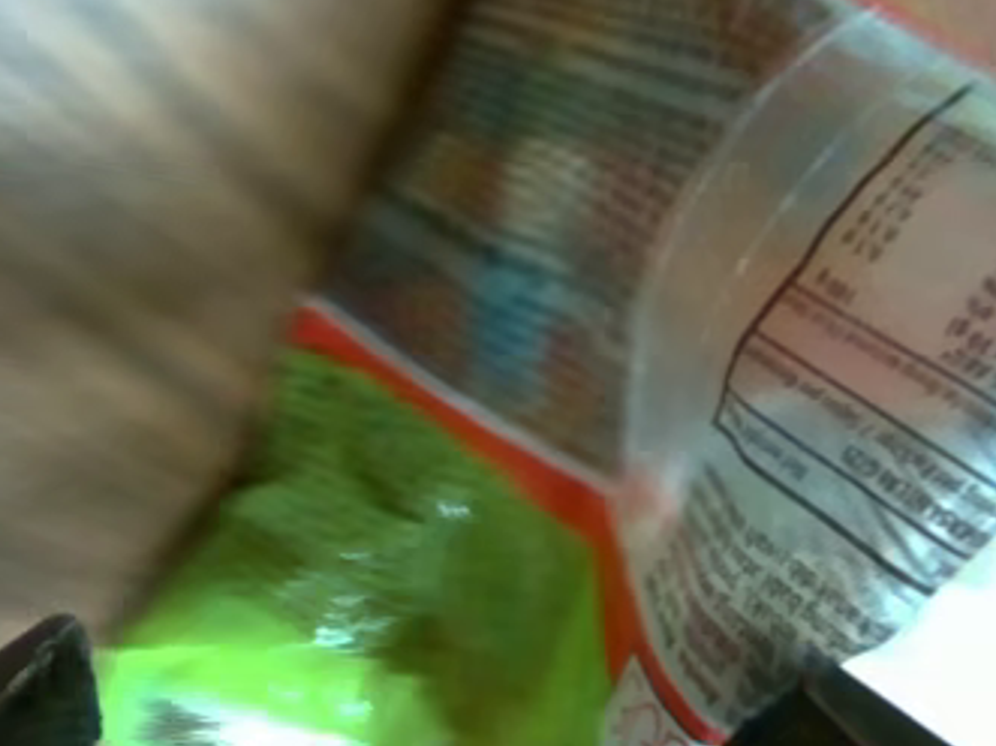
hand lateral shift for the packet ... Right: 3.5 cm.
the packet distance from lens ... 9.5 cm.
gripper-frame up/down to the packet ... Up: 3.4 cm.
